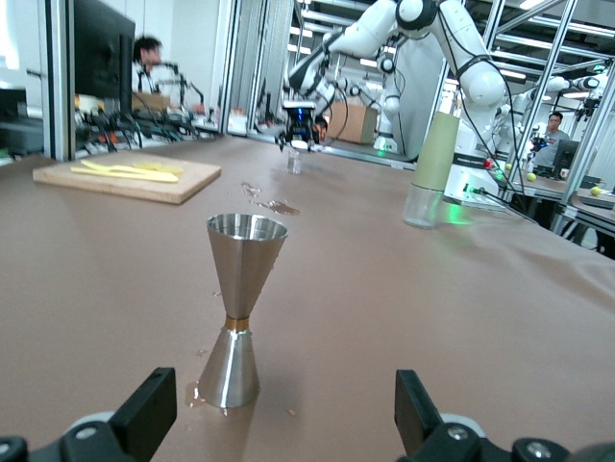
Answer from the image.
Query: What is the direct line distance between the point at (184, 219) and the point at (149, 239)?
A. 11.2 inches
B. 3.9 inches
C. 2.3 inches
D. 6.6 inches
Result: B
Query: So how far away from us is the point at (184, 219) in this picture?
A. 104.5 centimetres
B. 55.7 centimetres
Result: B
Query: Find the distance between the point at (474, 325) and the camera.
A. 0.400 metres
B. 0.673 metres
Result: A
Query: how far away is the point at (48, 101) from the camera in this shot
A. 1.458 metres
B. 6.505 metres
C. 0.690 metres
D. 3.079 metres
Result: C
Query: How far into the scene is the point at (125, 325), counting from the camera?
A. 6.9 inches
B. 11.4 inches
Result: B
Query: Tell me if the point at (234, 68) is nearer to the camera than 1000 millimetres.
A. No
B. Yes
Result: A
